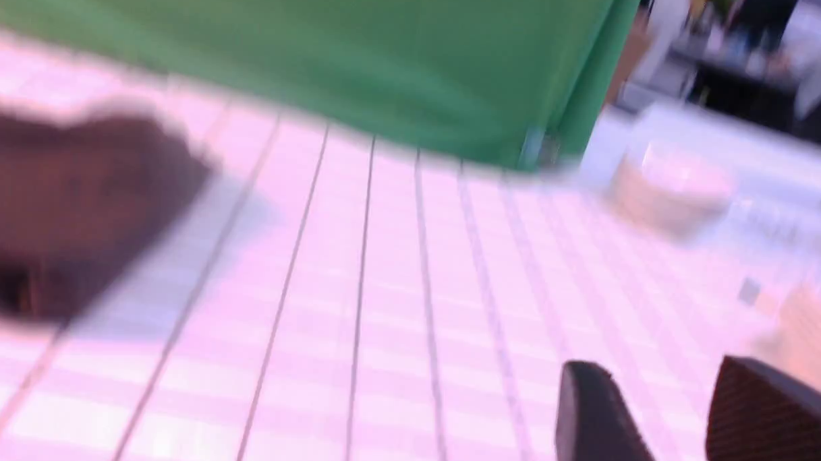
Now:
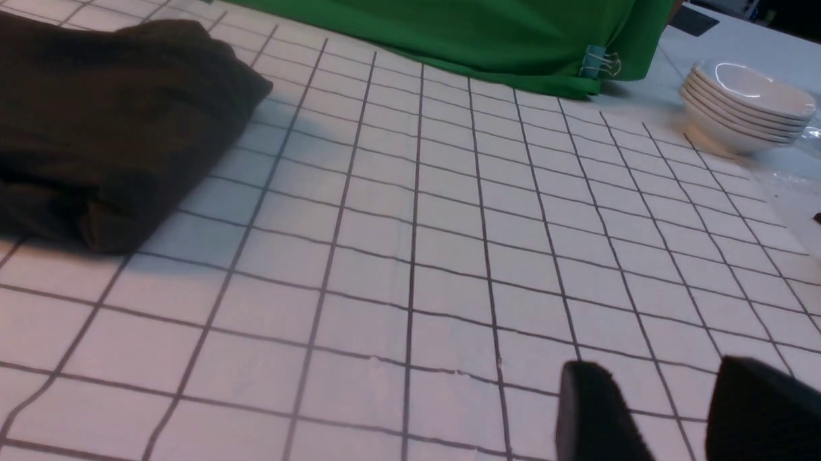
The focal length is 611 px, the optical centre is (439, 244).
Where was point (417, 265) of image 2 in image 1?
[362, 321]
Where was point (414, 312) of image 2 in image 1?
[358, 363]
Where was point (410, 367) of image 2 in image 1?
[353, 421]
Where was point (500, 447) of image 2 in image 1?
out of view
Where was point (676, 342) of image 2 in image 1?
hidden
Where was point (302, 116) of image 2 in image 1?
[255, 184]
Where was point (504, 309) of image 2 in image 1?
[445, 360]
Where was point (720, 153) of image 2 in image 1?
[654, 221]
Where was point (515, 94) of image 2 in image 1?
[463, 165]
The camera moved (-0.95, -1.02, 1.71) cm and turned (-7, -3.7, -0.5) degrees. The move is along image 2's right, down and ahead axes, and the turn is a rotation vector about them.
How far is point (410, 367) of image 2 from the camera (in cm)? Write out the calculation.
In image 1: (353, 421)
Lens distortion: small
Corrected for the turn = (353, 421) rotated by (7, 3.7, 0.5) degrees = (394, 341)
Disparity in y = 341 - 367 = -26 px
Pixels from centre = 341 - 244 = 97 px
Depth = (focal length × move down - pixels from centre × move ahead) / disparity = (611 × (-1.02) - 97 × 1.71) / (-26) = (-623.22 - 165.87) / (-26) = -789.09 / (-26) = 30.3 cm
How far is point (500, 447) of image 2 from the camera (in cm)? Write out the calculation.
In image 1: out of view, so can't triangulate
Depth ≈ 27.7 cm
